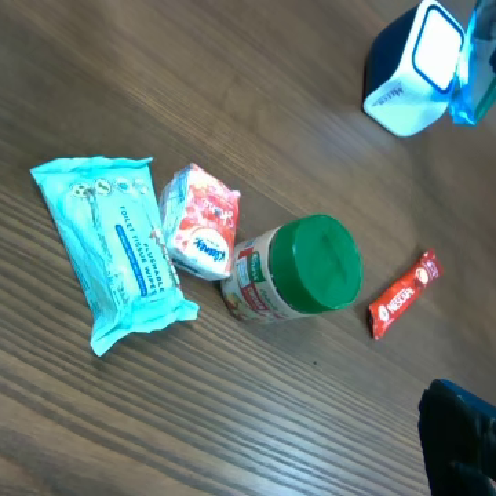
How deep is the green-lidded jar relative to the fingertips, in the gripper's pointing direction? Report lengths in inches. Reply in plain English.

7.0 inches more.

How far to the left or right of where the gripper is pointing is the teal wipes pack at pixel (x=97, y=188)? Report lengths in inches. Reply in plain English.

It comes to 2.3 inches to the left.

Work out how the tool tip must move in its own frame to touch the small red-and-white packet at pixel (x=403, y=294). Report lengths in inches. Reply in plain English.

In the gripper's frame, the offset from the fingertips to the small red-and-white packet at pixel (x=403, y=294) is 8.5 inches to the right, 6.6 inches down and 12.4 inches forward.

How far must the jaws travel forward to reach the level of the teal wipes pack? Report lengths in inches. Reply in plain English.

8.0 inches along the approach axis.

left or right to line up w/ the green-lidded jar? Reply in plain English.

The answer is right.

